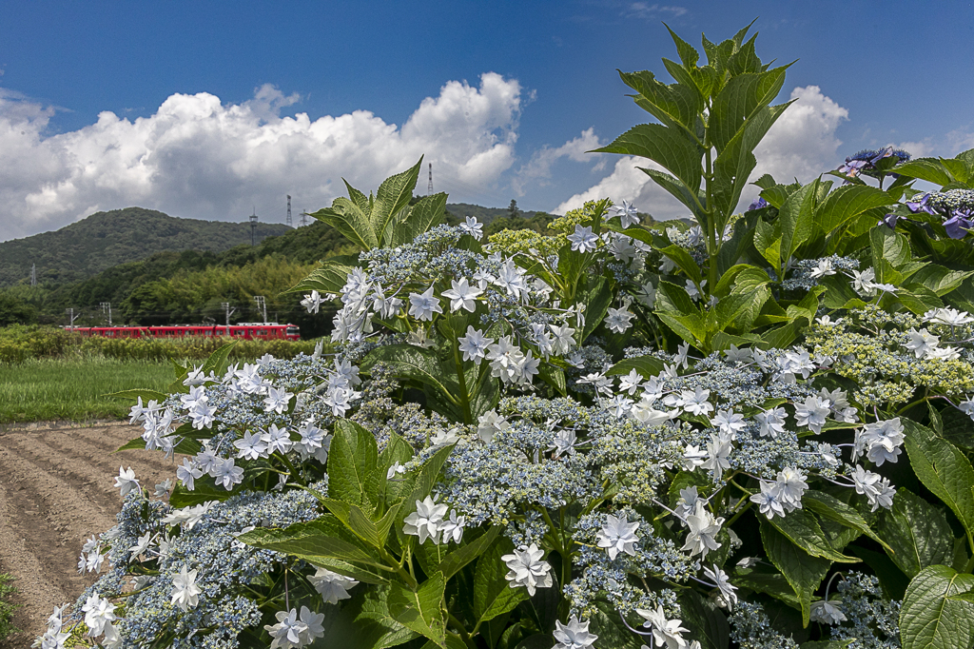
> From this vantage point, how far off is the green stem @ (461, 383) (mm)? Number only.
724
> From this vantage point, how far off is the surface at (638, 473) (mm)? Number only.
610
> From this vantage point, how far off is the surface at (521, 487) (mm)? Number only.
597
